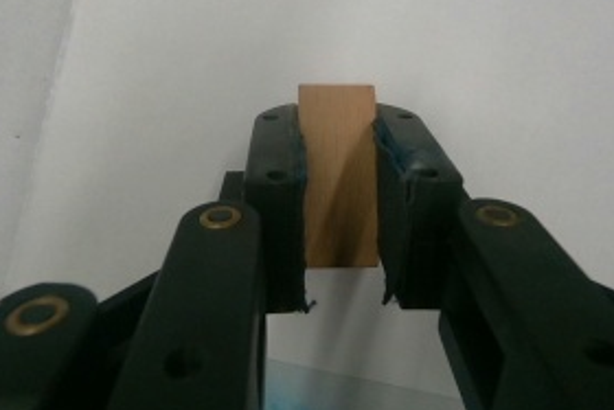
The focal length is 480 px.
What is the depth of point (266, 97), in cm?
11.4
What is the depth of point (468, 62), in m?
0.12
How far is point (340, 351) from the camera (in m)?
0.11
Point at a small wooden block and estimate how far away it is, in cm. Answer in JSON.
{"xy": [336, 106], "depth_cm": 10.0}
